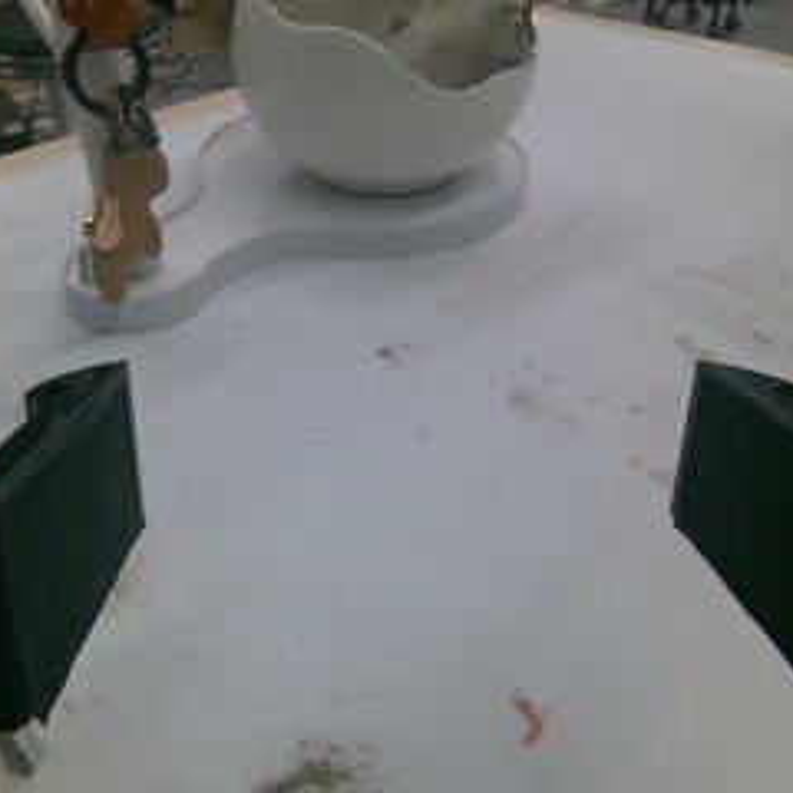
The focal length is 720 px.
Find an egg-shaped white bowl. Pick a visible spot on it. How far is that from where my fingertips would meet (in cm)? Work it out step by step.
Where the fingertips would meet: pixel (405, 444), depth: about 11.4 cm
Egg-shaped white bowl: pixel (384, 84), depth: about 27.5 cm
Forward = object depth - fingertip depth = 27.5 - 11.4 = 16.1 cm
Right of the fingertips: about 0.6 cm
Down from the fingertips: about -12.8 cm
Straight-line distance = sqrt(forward^2 + right^2 + down^2) = sqrt(16.1^2 + 0.6^2 + (-12.8)^2) = 20.6 cm
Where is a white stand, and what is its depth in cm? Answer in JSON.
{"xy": [249, 213], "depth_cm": 32.1}
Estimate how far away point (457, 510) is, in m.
0.208
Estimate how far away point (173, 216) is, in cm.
31.7
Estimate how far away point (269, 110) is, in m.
0.302
